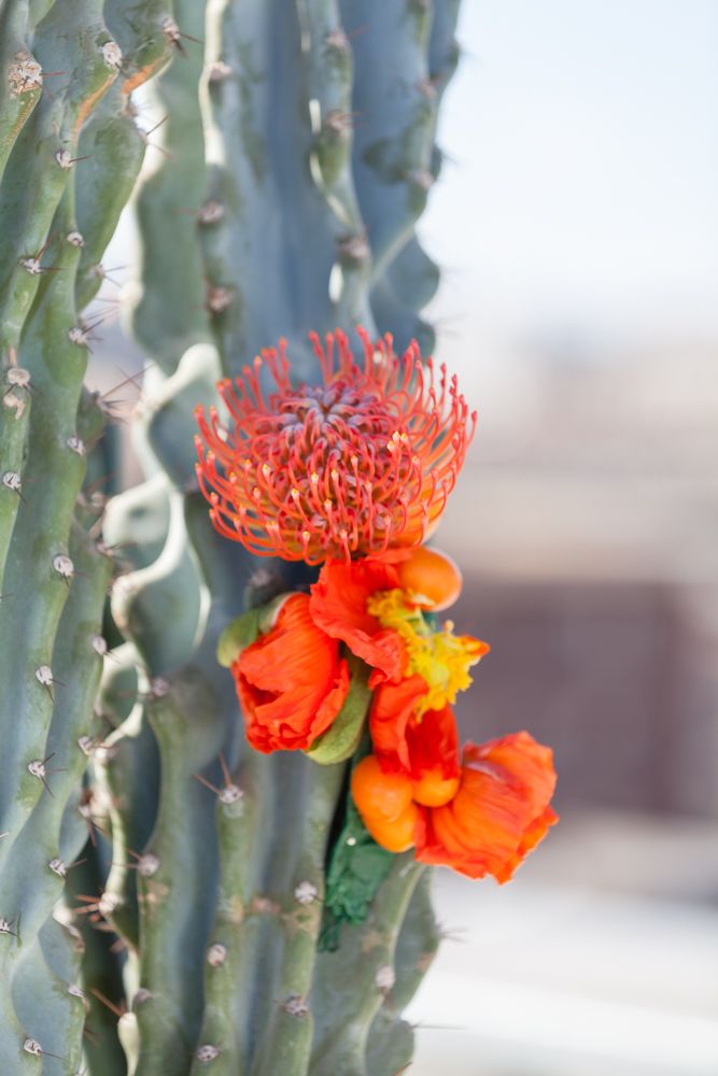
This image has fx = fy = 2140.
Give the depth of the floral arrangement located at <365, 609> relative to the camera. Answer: approx. 73.4 cm
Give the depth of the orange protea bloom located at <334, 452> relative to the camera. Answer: approx. 70.7 cm
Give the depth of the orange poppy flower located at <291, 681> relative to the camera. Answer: approx. 70.8 cm
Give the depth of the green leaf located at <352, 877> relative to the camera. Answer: approx. 75.8 cm
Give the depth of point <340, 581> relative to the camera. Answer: approx. 72.7 cm
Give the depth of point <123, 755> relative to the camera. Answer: approx. 79.2 cm
